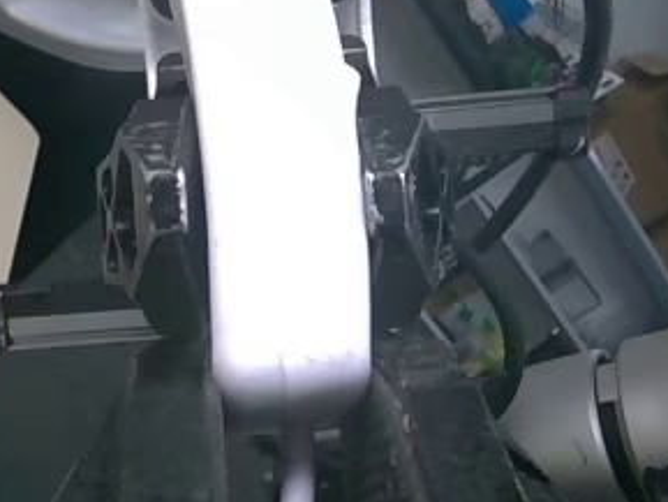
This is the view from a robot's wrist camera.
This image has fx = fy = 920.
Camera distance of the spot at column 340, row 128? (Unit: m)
0.089 m
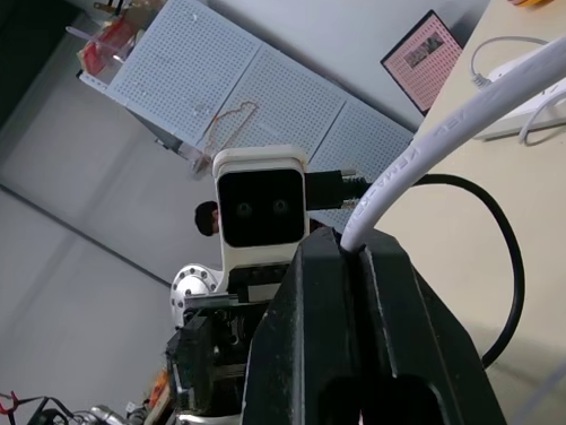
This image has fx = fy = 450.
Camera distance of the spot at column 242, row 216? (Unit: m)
0.218 m
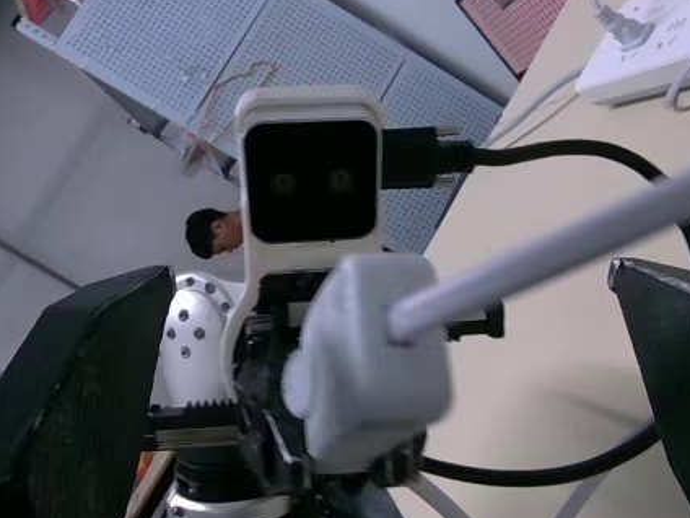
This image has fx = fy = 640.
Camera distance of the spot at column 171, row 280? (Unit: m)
0.095 m
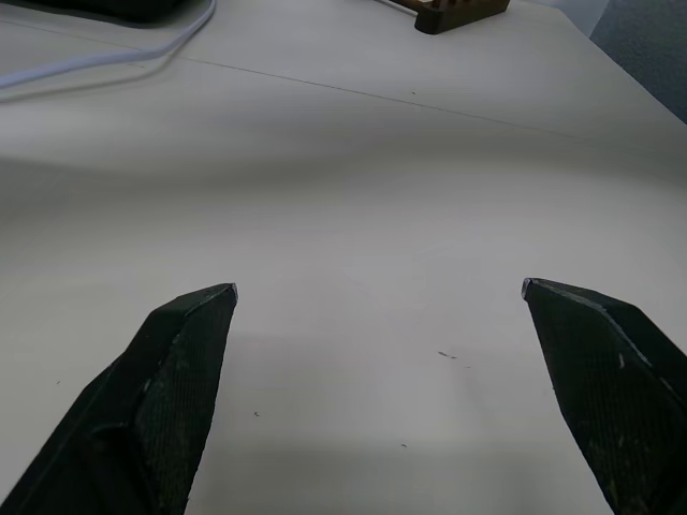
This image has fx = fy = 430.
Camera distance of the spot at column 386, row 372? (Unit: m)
0.146 m
